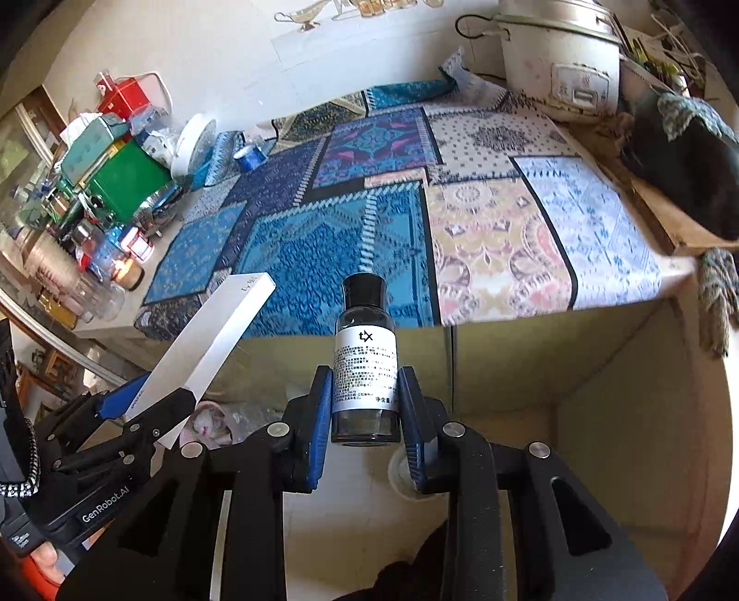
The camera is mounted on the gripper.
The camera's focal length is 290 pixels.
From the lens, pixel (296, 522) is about 79 cm away.
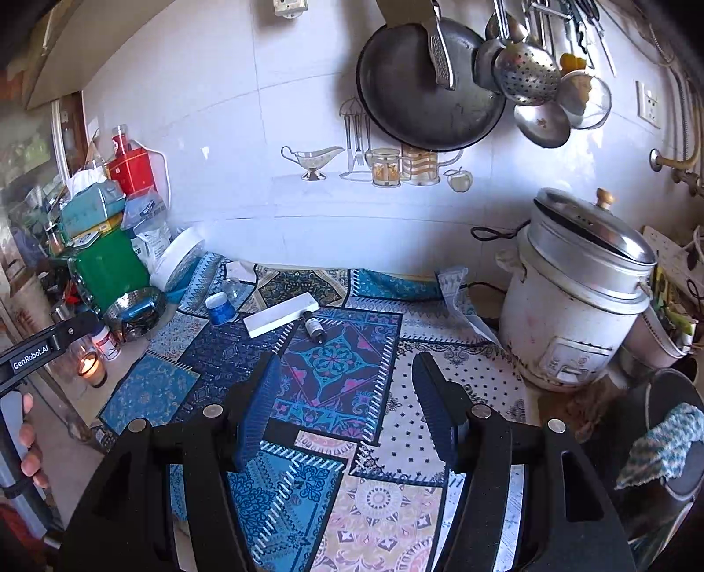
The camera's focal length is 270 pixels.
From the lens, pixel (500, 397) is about 35 cm away.
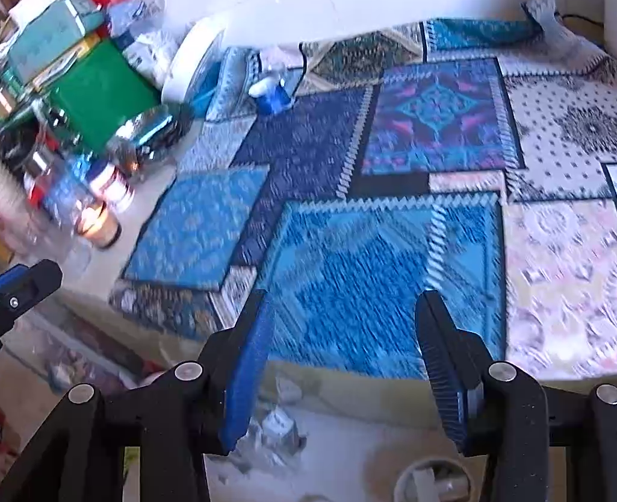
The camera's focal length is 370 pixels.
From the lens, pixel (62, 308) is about 99 cm away.
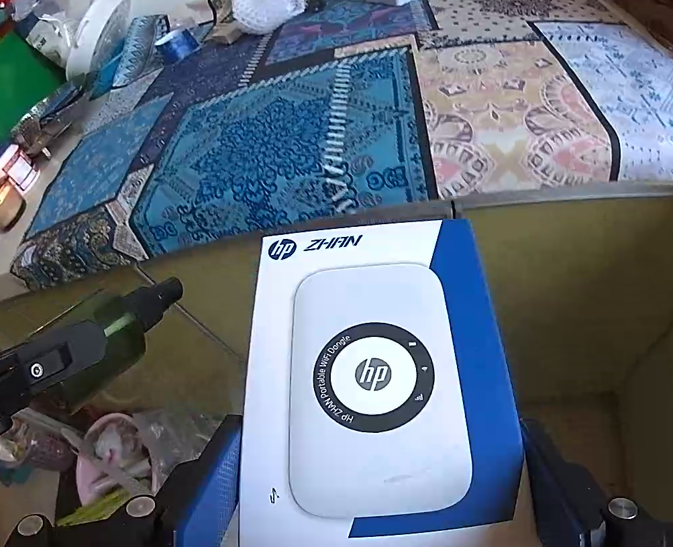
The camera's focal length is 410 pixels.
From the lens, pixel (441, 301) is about 12 cm away.
